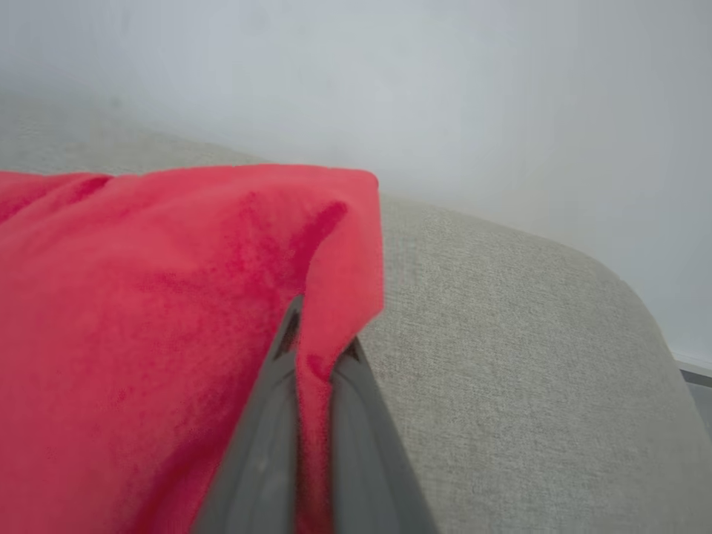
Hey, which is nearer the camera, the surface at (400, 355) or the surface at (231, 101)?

the surface at (400, 355)

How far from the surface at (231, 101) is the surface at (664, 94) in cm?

approximately 40.8 cm

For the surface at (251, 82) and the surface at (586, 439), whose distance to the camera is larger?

the surface at (251, 82)

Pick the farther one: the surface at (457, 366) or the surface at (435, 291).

the surface at (435, 291)

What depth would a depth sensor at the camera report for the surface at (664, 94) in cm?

approximately 34.6 cm

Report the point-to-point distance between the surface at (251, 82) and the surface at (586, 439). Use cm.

approximately 39.4 cm

